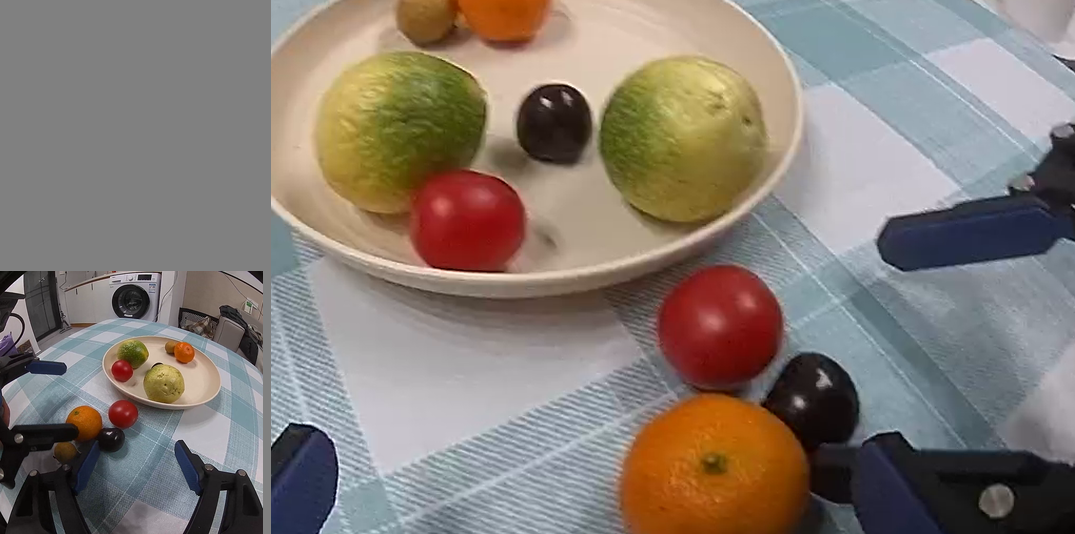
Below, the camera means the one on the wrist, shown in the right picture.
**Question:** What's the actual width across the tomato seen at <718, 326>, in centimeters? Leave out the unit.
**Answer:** 3.1

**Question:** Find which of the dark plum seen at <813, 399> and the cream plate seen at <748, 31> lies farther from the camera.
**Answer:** cream plate

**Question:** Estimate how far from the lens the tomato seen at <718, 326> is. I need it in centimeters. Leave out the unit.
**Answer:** 14.9

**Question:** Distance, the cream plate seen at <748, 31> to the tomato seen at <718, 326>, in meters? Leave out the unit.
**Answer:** 0.144

